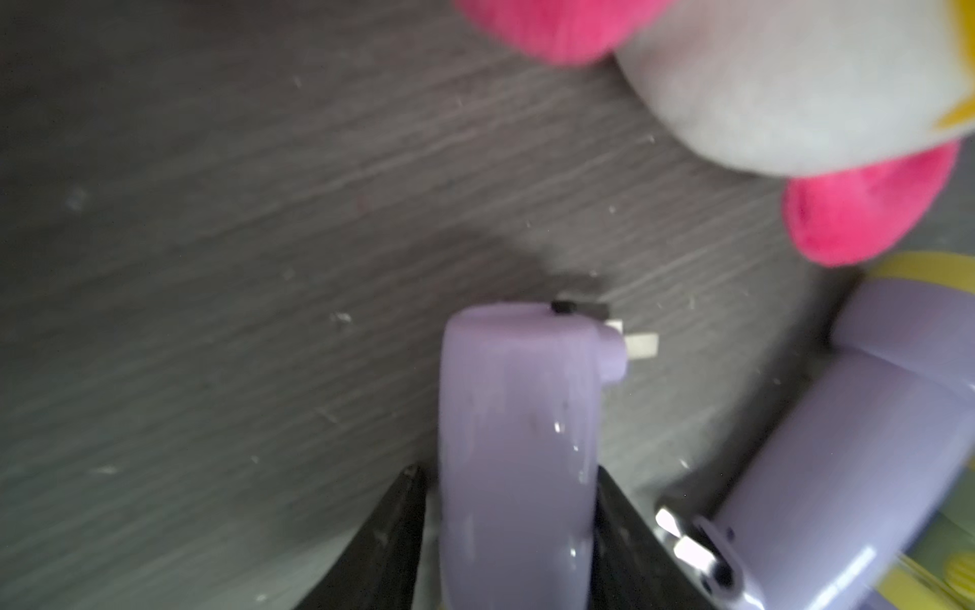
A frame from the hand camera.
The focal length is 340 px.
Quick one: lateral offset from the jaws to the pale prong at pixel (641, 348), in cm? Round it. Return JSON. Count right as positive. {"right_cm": 4}
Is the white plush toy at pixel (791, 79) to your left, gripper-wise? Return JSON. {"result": false}
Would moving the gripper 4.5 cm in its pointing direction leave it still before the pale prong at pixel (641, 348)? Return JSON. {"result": false}
